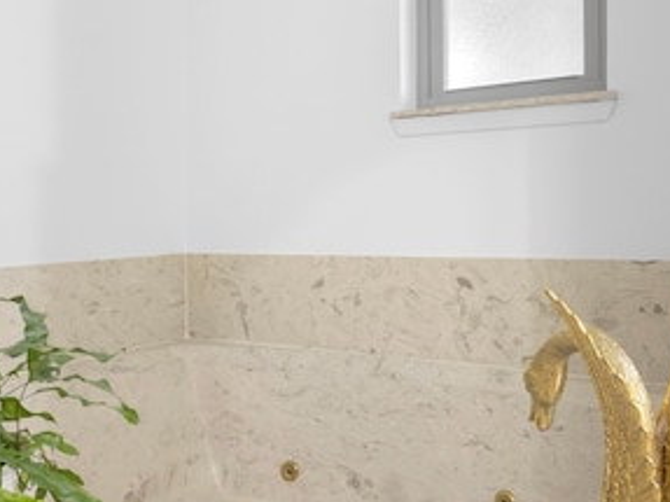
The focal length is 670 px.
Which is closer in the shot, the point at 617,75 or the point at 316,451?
the point at 617,75

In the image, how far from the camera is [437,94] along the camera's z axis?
6.11 ft

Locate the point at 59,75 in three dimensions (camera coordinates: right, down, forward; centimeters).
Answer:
(-73, -47, 180)

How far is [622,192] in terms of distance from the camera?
1558 mm

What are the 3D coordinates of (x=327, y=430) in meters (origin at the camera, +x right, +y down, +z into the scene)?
(-0.01, 0.47, 1.82)

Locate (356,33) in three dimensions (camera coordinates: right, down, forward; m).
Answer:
(0.06, -0.62, 1.87)

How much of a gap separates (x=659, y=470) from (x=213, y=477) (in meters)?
1.48

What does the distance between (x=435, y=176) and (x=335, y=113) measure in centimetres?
36

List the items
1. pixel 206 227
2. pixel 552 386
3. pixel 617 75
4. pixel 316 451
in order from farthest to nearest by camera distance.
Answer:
1. pixel 206 227
2. pixel 316 451
3. pixel 617 75
4. pixel 552 386

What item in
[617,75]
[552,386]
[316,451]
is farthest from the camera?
[316,451]

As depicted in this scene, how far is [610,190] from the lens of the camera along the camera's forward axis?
61.8 inches

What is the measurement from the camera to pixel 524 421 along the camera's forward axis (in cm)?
157

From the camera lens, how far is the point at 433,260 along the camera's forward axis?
178cm

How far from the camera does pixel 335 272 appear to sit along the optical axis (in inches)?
75.4

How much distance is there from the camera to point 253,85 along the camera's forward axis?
204 centimetres

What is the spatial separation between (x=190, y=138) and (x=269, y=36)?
427 mm

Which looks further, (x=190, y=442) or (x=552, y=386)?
(x=190, y=442)

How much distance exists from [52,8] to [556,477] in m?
1.70

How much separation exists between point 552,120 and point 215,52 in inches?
42.3

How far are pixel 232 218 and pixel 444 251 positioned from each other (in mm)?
695

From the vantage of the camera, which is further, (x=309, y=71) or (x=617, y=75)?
(x=309, y=71)

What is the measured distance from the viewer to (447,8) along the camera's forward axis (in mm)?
1876

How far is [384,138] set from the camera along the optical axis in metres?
1.84
